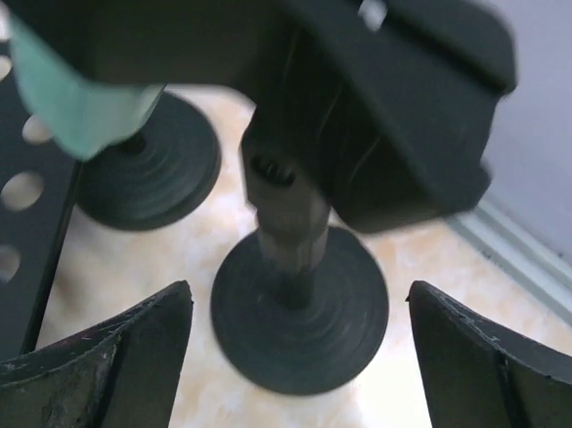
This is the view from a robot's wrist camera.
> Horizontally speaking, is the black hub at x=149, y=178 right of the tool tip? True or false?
False.
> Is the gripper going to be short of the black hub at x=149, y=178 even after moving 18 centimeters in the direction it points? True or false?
False.
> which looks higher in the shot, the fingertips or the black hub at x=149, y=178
The black hub at x=149, y=178.
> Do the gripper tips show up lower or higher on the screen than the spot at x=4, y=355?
Higher.
